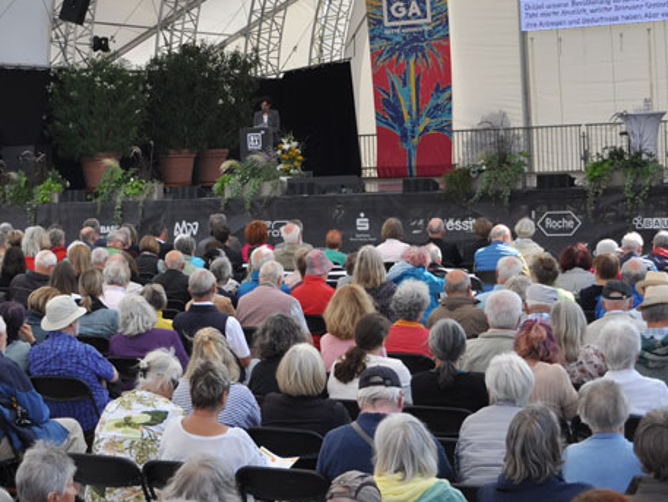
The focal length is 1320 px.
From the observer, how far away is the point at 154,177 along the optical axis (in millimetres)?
23251

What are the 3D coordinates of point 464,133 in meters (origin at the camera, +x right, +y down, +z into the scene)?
(2.28, -2.06, 23.46)

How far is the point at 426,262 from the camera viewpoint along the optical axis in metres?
9.78

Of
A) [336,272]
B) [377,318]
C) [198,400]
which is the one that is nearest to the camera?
[198,400]

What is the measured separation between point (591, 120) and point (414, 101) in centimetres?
318

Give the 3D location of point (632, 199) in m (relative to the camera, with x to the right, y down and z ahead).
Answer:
(3.35, -0.58, 15.21)

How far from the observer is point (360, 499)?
12.1 feet

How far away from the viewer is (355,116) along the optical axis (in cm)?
2650

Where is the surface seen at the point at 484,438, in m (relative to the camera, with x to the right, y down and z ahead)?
(0.57, 0.71, 5.09)

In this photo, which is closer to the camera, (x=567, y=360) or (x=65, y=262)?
(x=567, y=360)

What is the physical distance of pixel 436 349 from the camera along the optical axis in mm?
6044

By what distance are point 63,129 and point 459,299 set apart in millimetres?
15261

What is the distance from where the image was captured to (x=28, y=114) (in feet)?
72.1

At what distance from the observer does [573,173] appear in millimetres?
21329

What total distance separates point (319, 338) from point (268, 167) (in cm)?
944

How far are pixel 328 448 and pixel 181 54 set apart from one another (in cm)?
1881

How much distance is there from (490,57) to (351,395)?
1754cm

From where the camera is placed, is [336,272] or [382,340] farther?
[336,272]

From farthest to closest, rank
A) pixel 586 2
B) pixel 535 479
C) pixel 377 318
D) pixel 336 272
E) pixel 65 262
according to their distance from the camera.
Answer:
pixel 586 2 > pixel 336 272 > pixel 65 262 > pixel 377 318 > pixel 535 479

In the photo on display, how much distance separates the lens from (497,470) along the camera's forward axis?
5.00m

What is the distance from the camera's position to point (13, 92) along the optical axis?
71.3ft

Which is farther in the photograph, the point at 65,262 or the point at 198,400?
the point at 65,262

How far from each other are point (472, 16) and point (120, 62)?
20.5 feet
